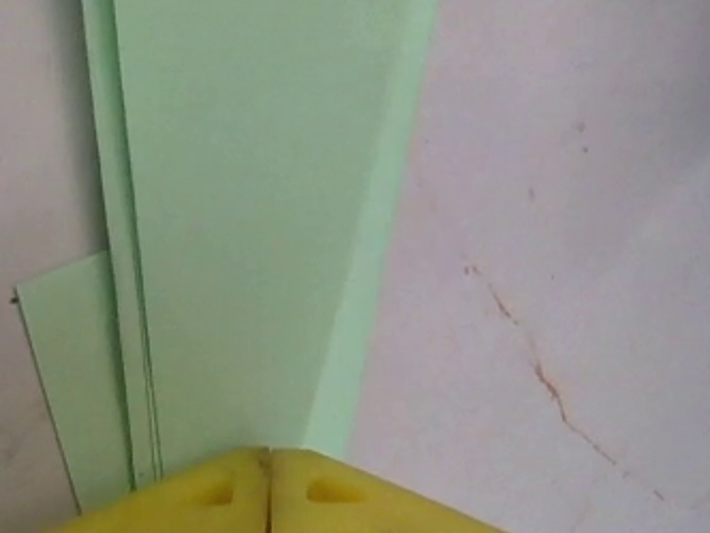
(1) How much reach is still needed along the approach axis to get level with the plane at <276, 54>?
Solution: 0.8 inches
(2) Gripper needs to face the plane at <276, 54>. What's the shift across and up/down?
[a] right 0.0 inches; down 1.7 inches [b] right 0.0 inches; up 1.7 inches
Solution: b
